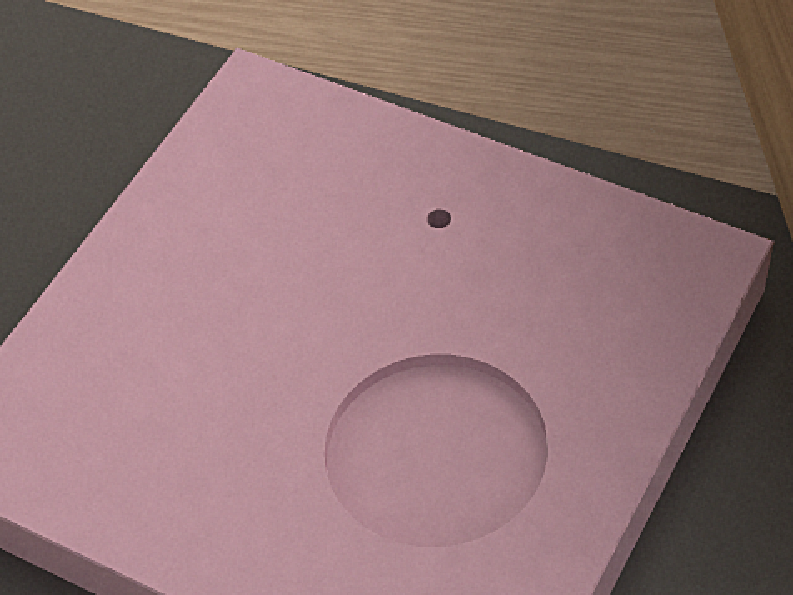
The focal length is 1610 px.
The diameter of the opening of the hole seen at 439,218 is 0.6cm.
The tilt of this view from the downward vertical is 36 deg.
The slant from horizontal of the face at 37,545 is 90 deg.
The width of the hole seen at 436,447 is 5.2cm.
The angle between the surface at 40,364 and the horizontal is 0 deg.
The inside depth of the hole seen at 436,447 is 0.5cm.
